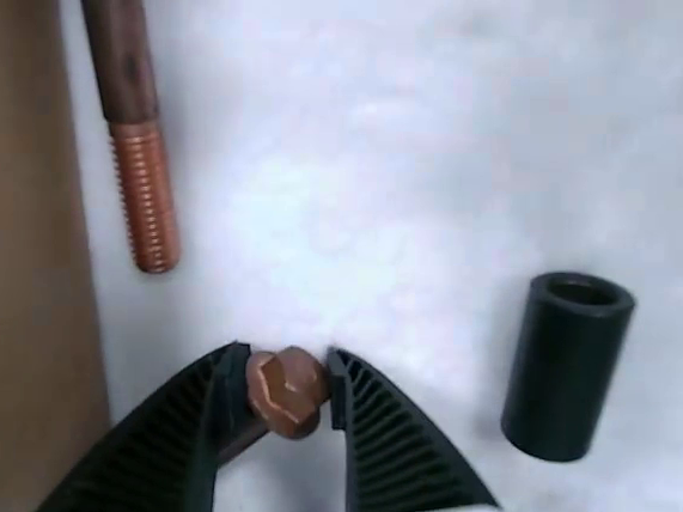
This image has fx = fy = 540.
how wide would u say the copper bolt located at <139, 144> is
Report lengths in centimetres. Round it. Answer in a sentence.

To fit around the copper bolt located at <139, 144>, the fingers should spread 1 centimetre.

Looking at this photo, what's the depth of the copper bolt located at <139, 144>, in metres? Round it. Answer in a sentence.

The copper bolt located at <139, 144> has a depth from the camera of 0.11 metres.

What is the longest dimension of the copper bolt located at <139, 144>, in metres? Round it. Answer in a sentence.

The span of the copper bolt located at <139, 144> along its longest direction is 0.03 metres.

